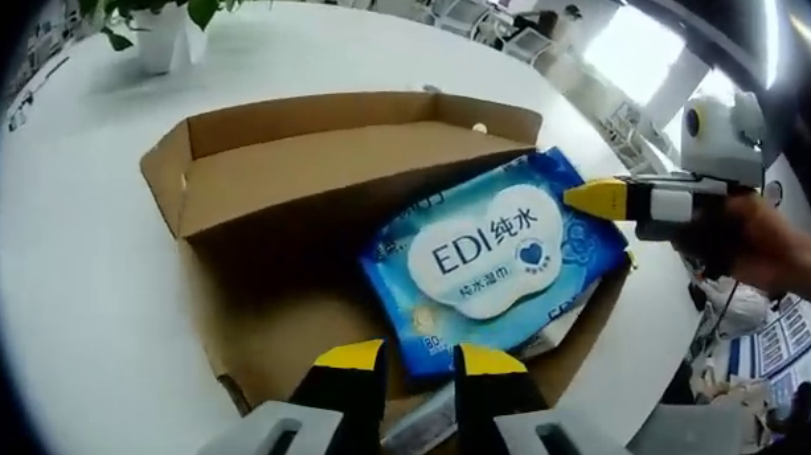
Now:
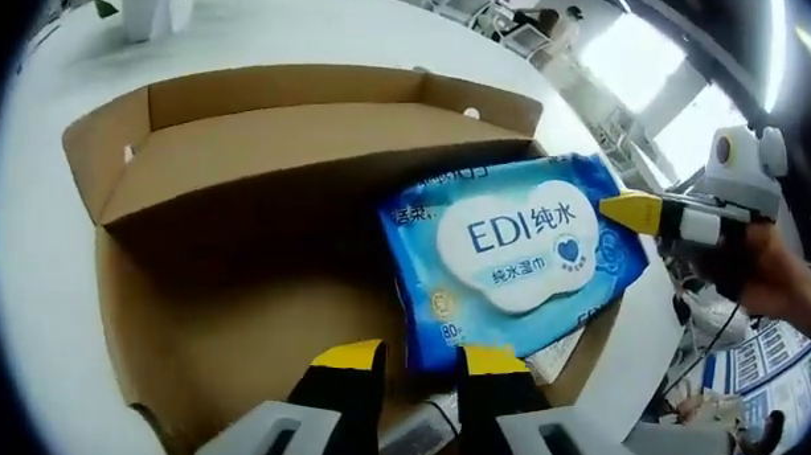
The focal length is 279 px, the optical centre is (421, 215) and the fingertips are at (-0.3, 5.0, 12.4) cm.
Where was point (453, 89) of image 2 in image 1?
[462, 105]
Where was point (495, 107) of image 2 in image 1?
[498, 120]
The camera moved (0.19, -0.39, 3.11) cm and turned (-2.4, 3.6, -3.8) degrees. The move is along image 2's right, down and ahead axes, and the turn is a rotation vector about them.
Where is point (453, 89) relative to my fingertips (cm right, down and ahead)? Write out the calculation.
Same point in image 1: (462, 105)
Lens distortion: small
Without the rotation = (462, 105) rotated by (2.4, -3.6, 3.8) degrees = (452, 95)
Parallax in y = 95 - 89 = 6 px, too small to triangulate
Depth by eye ≈ 28.9 cm
Right of the camera ≈ 3.5 cm
Down from the camera ≈ -14.1 cm
Offset = (right, down, depth) - fingertips = (3.5, -14.1, 28.9) - (-0.3, 5.0, 12.4) = (3.8, -19.1, 16.5) cm
Between the fingers? no
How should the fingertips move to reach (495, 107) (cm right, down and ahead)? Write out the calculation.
Same point in image 1: (498, 120)
Lens distortion: small
Without the rotation = (498, 120) rotated by (2.4, -3.6, 3.8) degrees = (487, 113)
Parallax in x = 487 - 495 = -8 px, too small to triangulate
Depth by eye ≈ 26.3 cm
Right of the camera ≈ 7.6 cm
Down from the camera ≈ -11.0 cm
Offset = (right, down, depth) - fingertips = (7.6, -11.0, 26.3) - (-0.3, 5.0, 12.4) = (7.9, -16.0, 13.9) cm
Between the fingers? no
